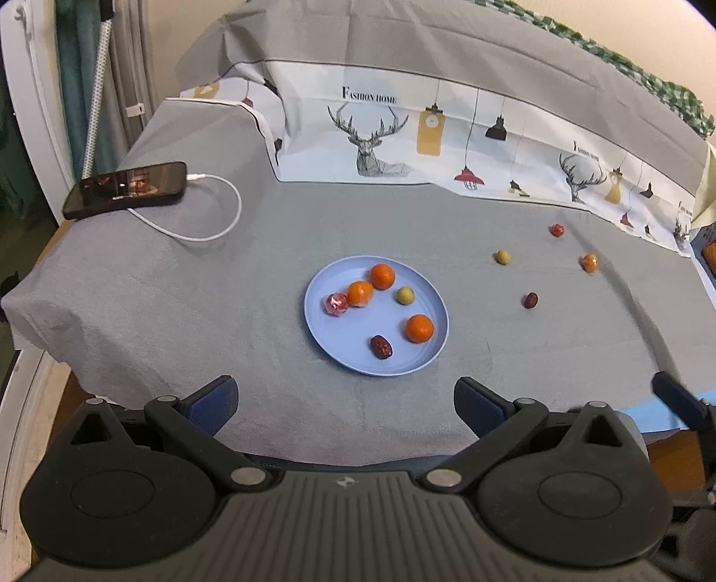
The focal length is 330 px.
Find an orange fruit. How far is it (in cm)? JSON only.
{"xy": [419, 328], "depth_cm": 43.1}
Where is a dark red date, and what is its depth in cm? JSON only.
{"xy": [381, 346], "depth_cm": 41.6}
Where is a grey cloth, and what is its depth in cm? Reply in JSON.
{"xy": [147, 316], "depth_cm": 27.1}
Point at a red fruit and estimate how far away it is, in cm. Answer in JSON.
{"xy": [336, 301], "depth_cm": 44.1}
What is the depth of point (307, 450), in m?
0.340
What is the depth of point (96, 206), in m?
0.290
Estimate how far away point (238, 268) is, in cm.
42.6
